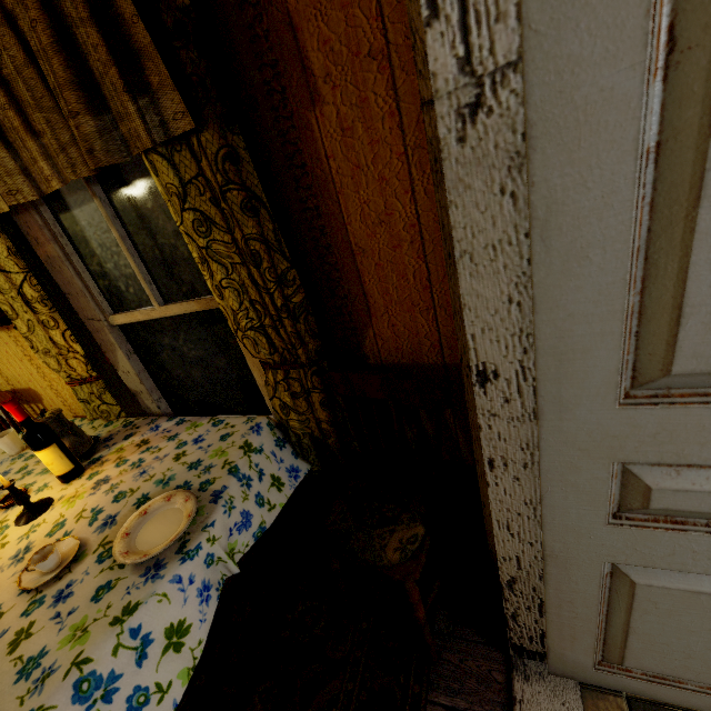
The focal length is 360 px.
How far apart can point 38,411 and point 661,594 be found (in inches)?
151

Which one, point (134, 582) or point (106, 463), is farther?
point (106, 463)

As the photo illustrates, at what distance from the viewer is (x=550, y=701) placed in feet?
4.13

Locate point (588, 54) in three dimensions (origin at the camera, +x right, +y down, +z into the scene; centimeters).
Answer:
(30, -39, 46)

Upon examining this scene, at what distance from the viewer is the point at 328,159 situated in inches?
47.9

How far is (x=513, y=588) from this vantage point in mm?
1163

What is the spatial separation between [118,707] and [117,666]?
0.10 metres

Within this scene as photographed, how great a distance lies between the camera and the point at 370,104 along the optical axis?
1099 mm

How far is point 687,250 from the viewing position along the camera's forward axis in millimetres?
540

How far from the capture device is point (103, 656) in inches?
39.1

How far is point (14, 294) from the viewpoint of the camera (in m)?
1.90

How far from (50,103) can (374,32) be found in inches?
43.6

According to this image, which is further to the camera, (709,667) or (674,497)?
(709,667)

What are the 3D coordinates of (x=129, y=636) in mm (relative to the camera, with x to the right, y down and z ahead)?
(-658, 817, 1035)

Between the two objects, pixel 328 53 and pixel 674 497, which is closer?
pixel 674 497

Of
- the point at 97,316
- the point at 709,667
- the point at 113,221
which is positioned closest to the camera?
the point at 709,667

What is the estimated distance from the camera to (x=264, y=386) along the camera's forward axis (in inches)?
67.0

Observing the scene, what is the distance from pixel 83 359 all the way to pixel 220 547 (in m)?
1.46

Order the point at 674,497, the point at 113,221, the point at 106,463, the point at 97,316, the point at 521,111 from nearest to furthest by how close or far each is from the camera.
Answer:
1. the point at 521,111
2. the point at 674,497
3. the point at 113,221
4. the point at 106,463
5. the point at 97,316

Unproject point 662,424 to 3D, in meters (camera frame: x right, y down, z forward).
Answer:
(0.60, 0.14, 0.69)

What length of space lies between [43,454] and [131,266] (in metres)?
0.97

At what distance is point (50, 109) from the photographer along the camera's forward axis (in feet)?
3.96

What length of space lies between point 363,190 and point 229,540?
4.49 feet
